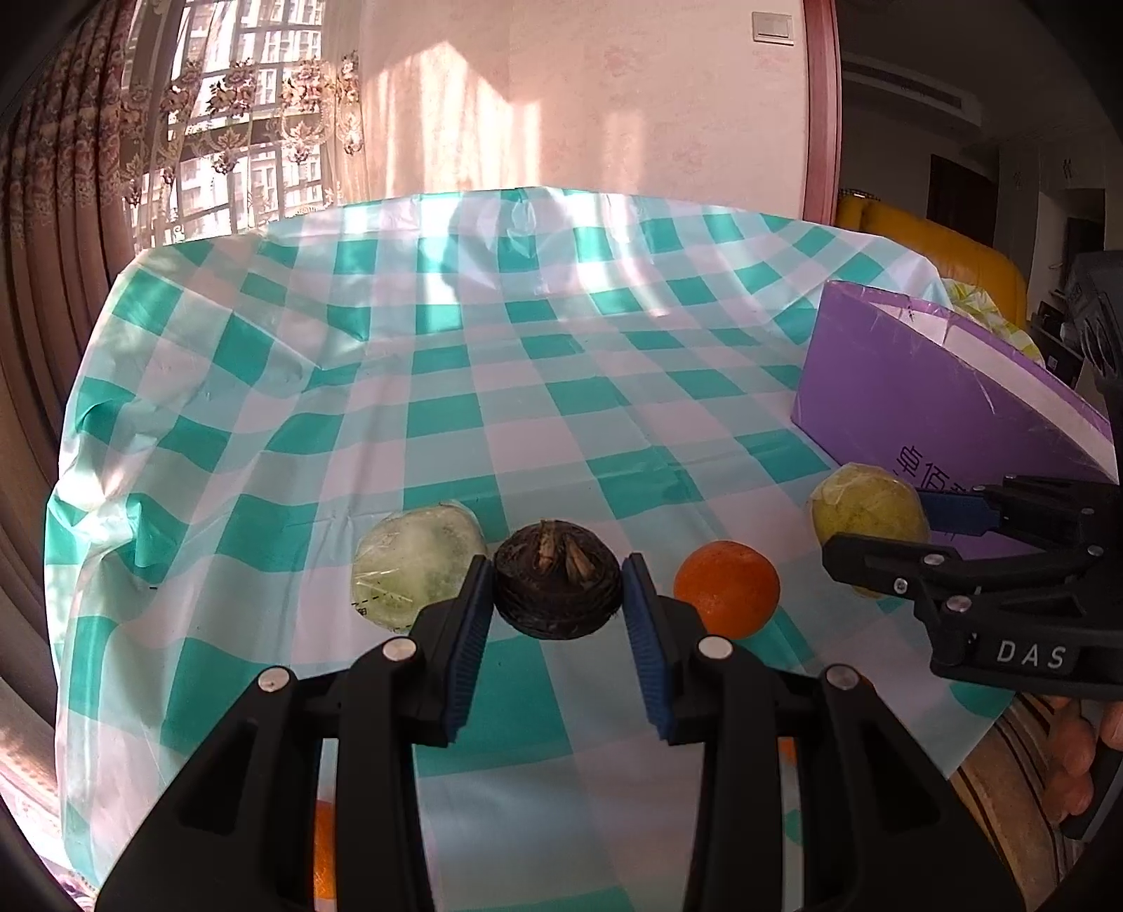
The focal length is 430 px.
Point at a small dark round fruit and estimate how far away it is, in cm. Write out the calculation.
Pixel: (555, 574)
Endpoints: (557, 520), (557, 639)
Size in the image = 639 − 520 = 119 px
Real size ≈ 3.4 cm
Distance from the camera = focal length × real size / size in the image = 430 × 3.4 / 119 = 12.3 cm
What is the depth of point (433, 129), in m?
0.797
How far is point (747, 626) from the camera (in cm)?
15.0
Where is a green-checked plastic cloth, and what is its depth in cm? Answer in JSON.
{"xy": [524, 356], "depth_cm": 41.2}
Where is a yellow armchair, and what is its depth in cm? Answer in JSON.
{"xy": [879, 219], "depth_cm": 101.0}
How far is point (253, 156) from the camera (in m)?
0.754
